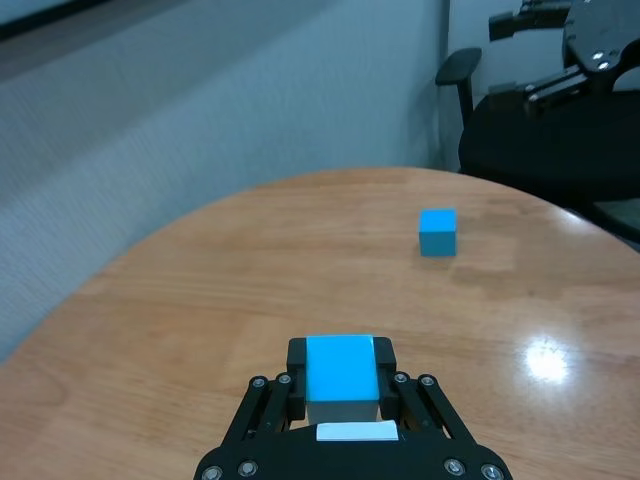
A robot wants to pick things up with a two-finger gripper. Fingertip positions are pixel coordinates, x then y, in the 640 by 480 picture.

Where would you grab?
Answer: [[409, 241], [469, 239]]

